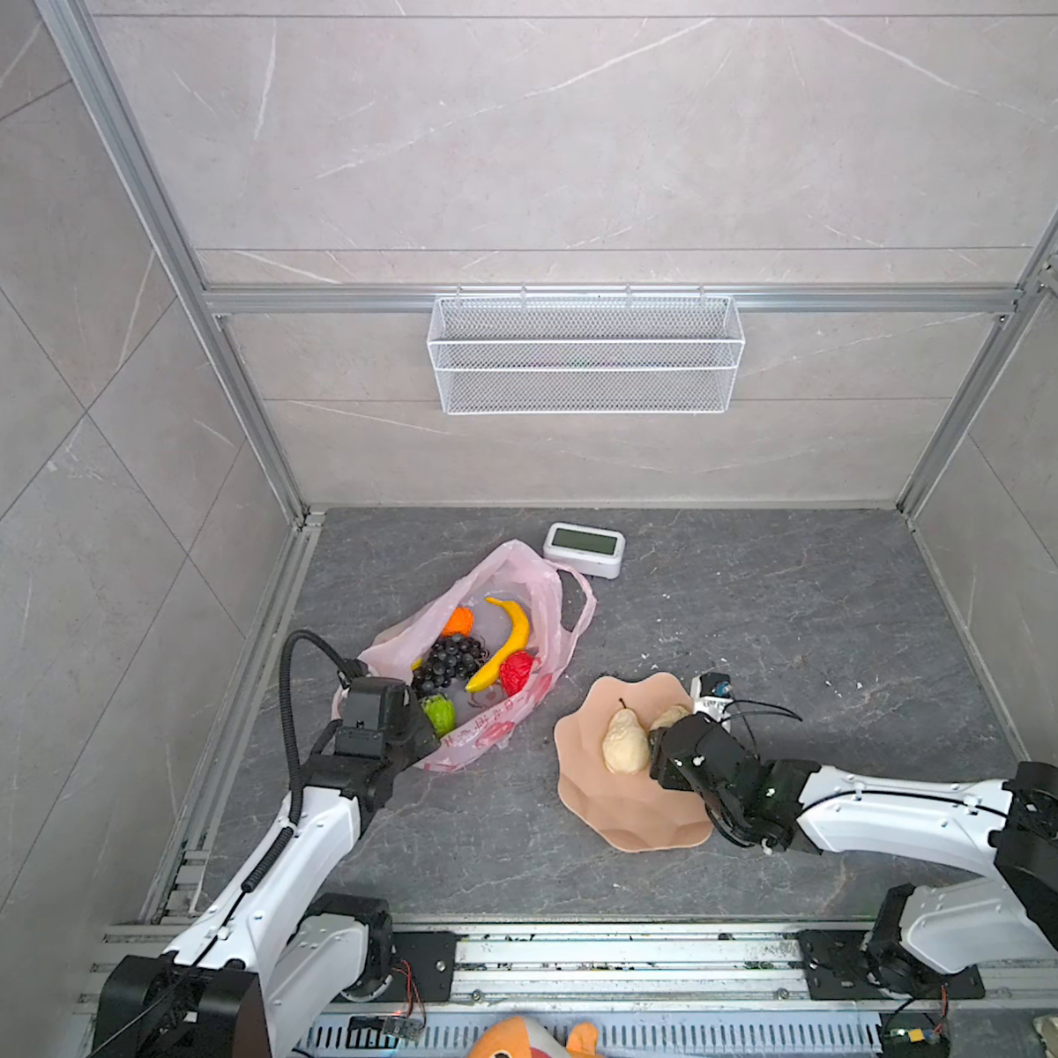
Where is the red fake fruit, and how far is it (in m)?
(513, 668), 0.933 m
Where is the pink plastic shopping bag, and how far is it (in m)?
(555, 605), 0.948 m
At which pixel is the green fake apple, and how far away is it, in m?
(442, 711), 0.894 m
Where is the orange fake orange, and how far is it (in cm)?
(461, 622), 100.6 cm
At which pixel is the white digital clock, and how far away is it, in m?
(596, 552), 1.106 m
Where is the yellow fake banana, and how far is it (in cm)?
(513, 645), 100.0 cm
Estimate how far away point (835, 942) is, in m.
0.761
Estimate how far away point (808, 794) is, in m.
0.604
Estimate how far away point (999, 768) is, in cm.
90.6
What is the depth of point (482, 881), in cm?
81.3
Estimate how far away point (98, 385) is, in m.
0.757
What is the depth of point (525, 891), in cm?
80.7
